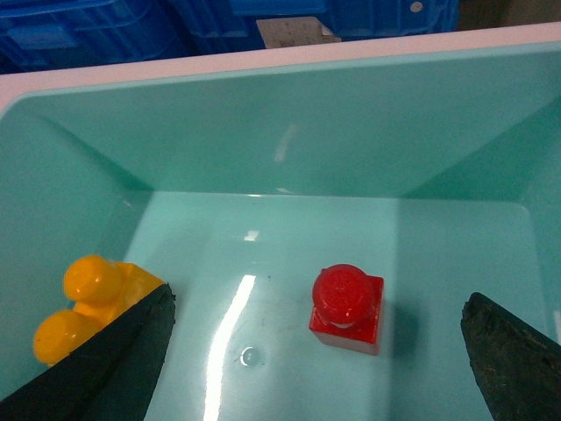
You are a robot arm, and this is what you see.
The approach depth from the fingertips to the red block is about four centimetres.
